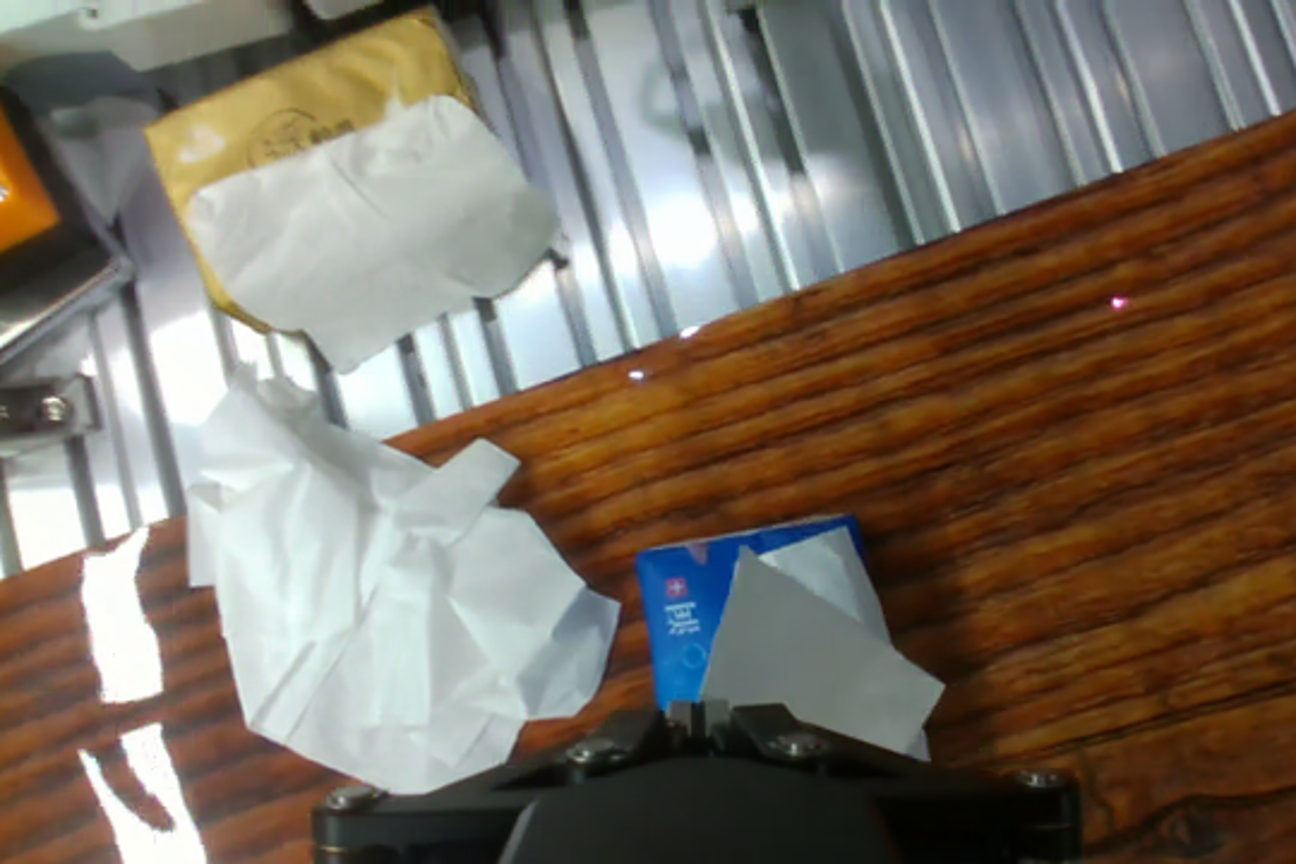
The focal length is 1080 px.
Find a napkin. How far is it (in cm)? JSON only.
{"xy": [418, 632], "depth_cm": 44.9}
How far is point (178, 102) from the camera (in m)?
0.515
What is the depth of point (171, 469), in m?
0.496
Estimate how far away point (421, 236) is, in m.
0.456
